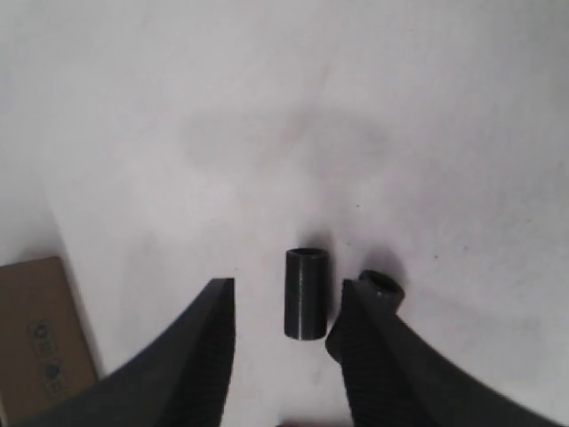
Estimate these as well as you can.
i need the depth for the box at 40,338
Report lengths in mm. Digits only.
236

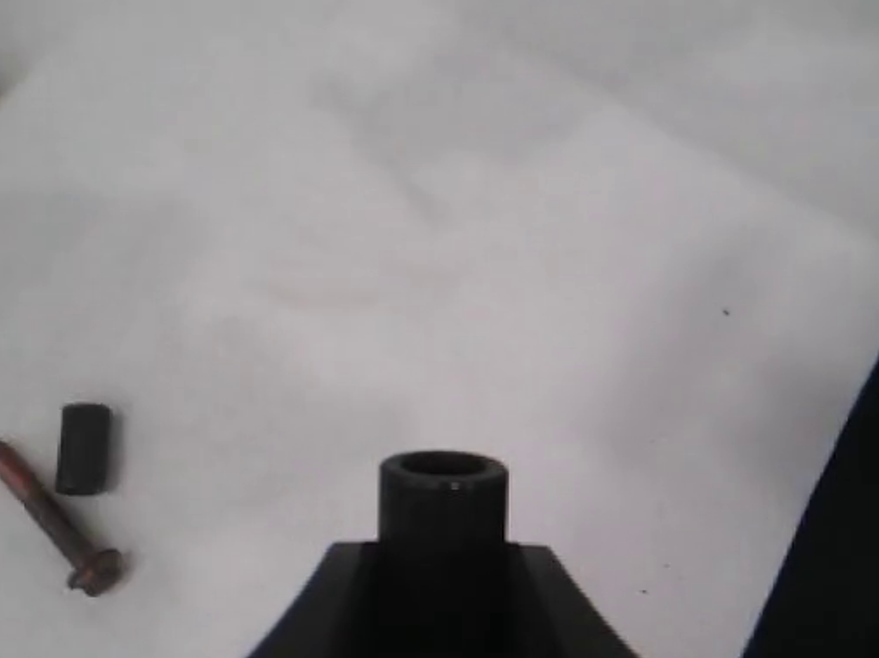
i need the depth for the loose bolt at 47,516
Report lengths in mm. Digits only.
316

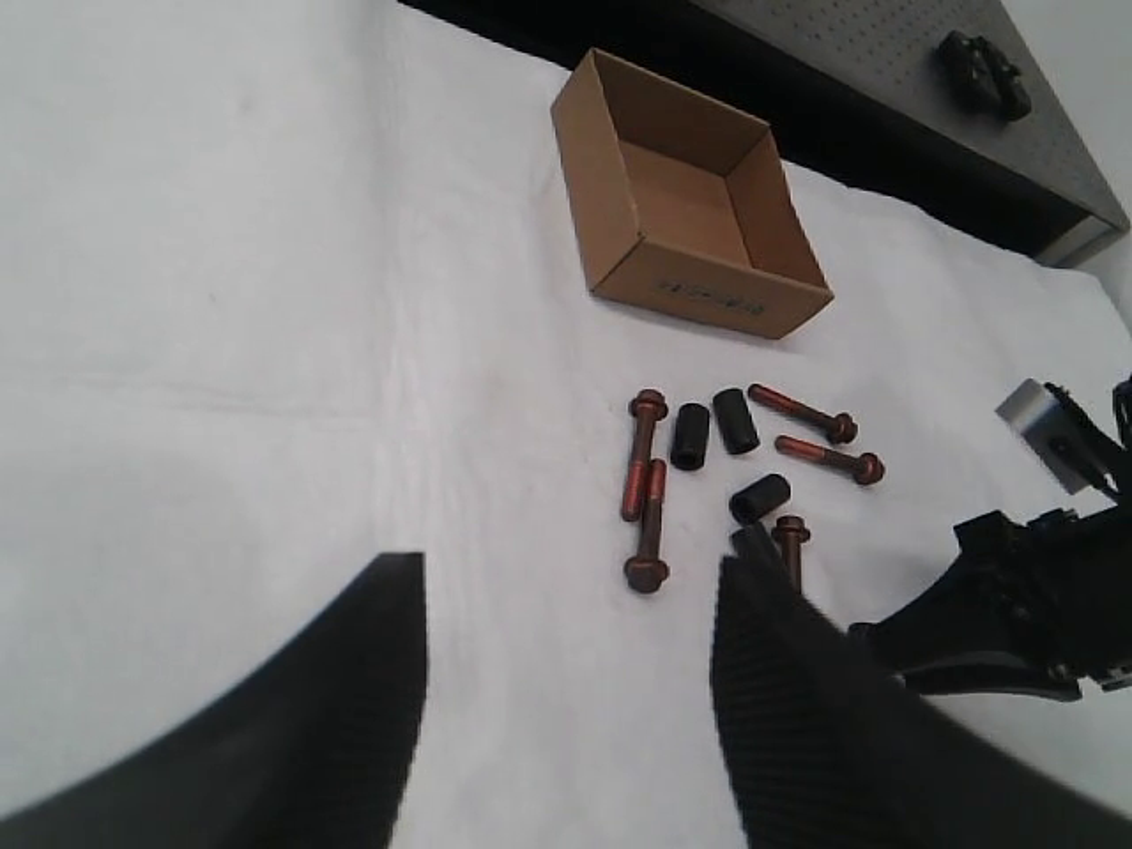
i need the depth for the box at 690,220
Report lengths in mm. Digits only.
574

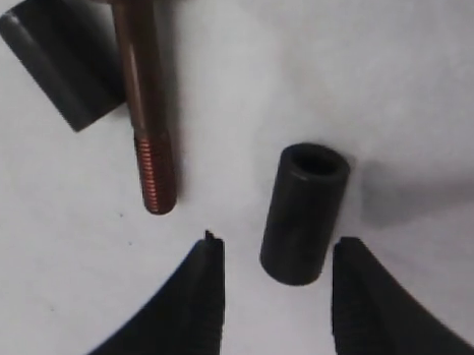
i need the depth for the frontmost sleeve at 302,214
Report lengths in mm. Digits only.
126

